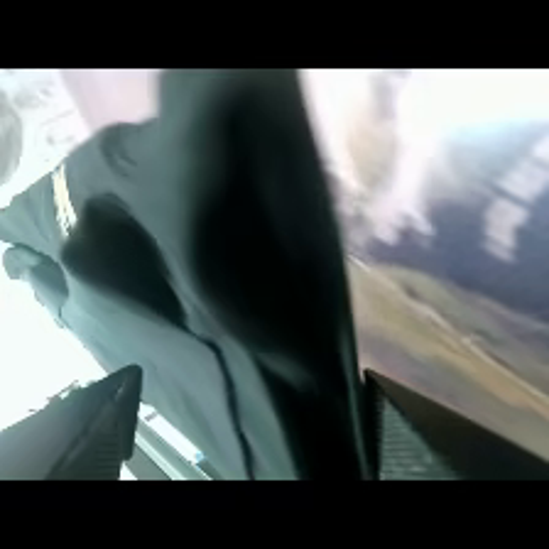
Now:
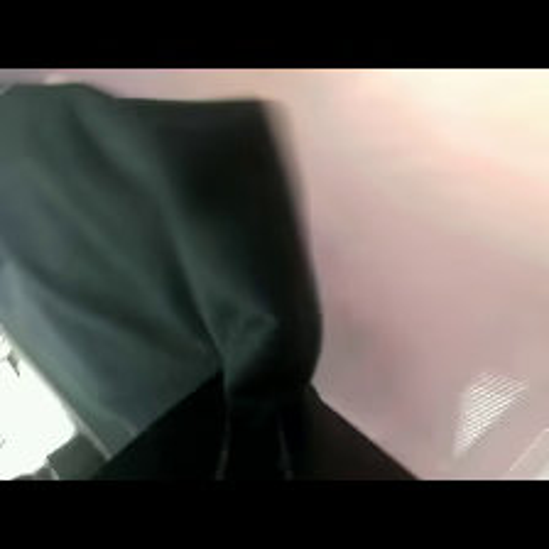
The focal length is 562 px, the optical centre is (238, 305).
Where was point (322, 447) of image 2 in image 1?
on the gripper
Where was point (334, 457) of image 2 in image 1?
on the gripper
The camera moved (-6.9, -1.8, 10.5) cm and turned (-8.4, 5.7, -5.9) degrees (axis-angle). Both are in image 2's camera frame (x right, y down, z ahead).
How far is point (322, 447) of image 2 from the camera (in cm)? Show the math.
In image 1: it moves with the camera, so can't triangulate
Depth ≈ 11.1 cm
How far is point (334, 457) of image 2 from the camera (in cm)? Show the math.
In image 1: it moves with the camera, so can't triangulate
Depth ≈ 10.7 cm
